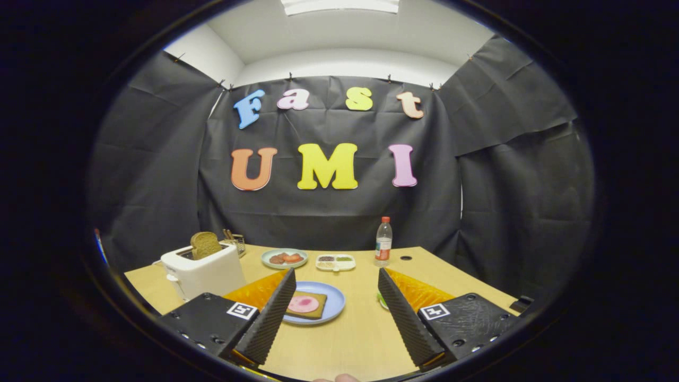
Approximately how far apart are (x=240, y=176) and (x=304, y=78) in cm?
98.0

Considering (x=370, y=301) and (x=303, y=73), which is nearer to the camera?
(x=370, y=301)

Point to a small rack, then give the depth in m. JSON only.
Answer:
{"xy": [236, 241], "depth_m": 0.621}

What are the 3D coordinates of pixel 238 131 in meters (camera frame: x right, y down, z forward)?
(-0.747, -0.515, 0.949)

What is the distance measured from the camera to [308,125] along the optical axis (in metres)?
1.00

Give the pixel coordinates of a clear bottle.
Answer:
(383, 242)

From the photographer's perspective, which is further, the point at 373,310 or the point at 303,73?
the point at 303,73

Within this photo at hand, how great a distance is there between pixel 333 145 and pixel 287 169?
1.066 feet

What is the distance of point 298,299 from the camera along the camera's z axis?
34.9 cm

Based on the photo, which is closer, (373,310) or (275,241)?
(373,310)

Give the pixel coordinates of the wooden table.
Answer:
(350, 339)

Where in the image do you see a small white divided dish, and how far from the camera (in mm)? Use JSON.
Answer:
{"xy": [335, 261], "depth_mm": 663}

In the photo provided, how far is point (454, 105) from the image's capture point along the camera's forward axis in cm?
87.6

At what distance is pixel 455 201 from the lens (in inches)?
37.99

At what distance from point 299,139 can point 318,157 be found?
183 mm

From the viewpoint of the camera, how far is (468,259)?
0.81 m

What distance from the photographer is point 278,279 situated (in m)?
0.12

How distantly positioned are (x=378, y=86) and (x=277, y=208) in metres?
1.23

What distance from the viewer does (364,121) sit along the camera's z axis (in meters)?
1.03

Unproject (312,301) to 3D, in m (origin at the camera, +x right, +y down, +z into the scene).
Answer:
(-0.082, 0.309, 0.345)

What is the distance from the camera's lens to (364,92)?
102.2cm

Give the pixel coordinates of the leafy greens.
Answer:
[382,301]

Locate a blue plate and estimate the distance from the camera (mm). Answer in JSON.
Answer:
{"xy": [331, 313], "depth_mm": 306}
